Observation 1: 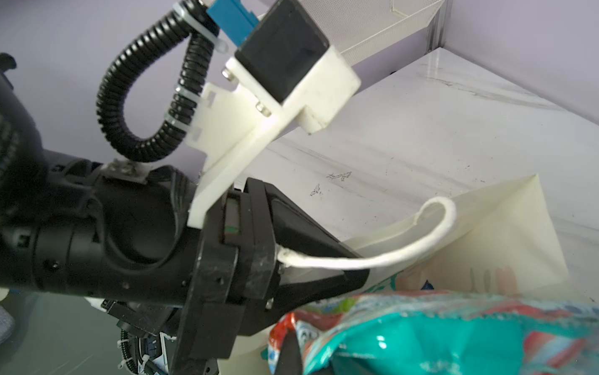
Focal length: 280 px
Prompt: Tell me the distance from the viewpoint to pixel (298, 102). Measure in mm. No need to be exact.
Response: 112 mm

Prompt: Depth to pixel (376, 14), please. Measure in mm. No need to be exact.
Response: 576 mm

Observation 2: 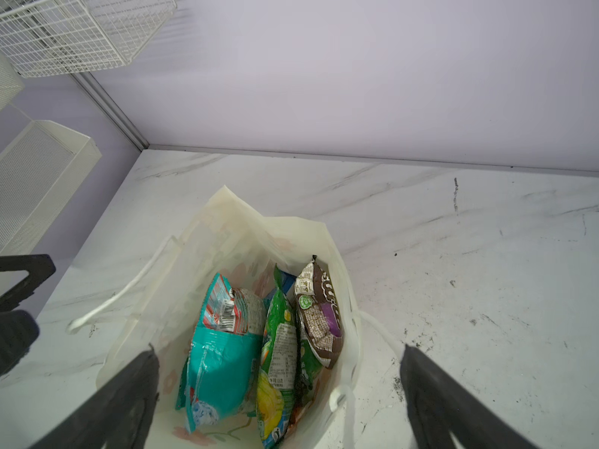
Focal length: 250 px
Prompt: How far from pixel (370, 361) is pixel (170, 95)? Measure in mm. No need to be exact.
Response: 671 mm

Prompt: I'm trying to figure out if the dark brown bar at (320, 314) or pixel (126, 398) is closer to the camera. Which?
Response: pixel (126, 398)

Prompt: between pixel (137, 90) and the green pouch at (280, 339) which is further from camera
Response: pixel (137, 90)

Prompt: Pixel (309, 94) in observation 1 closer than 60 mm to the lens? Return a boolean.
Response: false

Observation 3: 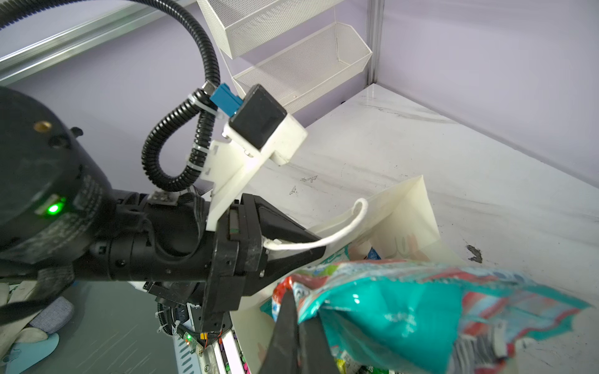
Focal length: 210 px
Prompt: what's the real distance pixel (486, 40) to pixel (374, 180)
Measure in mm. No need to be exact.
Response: 370 mm

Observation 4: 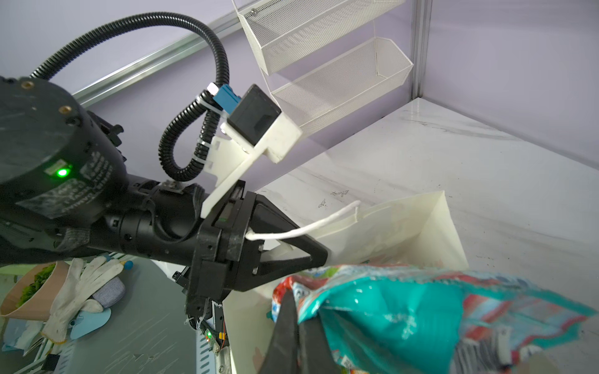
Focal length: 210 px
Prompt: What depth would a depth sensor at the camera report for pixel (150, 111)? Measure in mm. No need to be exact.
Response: 491 mm

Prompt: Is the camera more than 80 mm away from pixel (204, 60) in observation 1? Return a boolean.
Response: true

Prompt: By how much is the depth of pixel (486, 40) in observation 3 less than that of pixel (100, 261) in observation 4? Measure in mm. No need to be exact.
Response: 151 mm

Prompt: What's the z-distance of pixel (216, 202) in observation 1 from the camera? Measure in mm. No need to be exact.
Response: 128 mm

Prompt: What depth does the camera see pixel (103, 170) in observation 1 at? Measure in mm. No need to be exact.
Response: 119 mm

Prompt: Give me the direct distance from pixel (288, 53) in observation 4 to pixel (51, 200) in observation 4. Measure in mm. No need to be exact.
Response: 403 mm

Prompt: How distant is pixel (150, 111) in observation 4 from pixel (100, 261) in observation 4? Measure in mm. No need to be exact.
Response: 458 mm

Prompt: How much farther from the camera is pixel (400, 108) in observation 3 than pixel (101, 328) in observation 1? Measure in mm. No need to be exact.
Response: 181 mm

